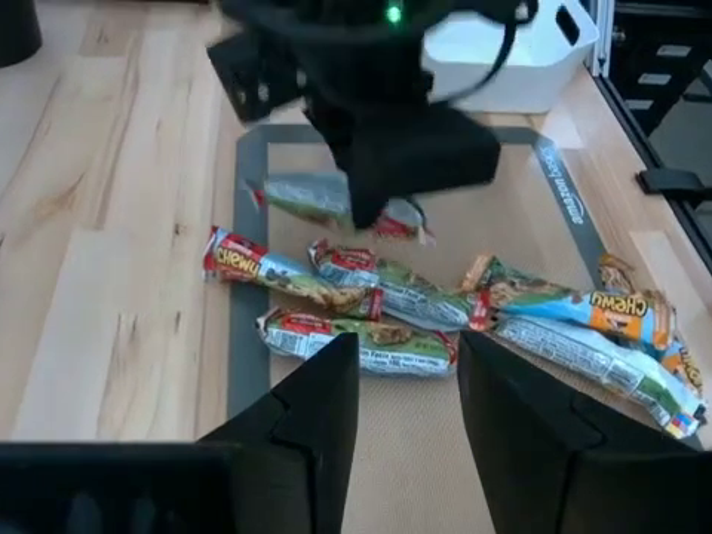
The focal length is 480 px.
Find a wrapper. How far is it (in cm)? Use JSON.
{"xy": [238, 260], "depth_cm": 31.0}
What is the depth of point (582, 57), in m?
0.439
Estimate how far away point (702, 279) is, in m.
0.386
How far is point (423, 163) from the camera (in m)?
0.205
